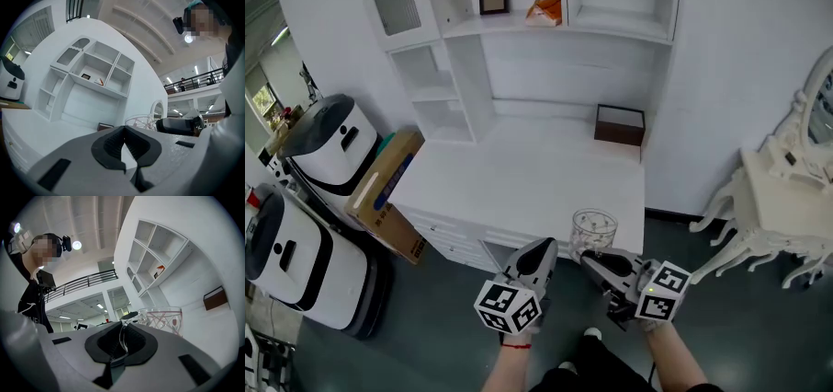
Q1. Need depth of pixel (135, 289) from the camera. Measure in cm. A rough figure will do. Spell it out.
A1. one hundred six centimetres

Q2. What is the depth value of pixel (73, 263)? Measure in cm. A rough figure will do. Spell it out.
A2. three hundred one centimetres

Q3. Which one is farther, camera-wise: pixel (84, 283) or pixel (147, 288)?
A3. pixel (84, 283)

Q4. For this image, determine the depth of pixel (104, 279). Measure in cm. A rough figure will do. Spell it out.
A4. two hundred ninety-seven centimetres

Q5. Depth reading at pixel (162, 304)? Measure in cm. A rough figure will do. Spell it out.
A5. seventy-one centimetres

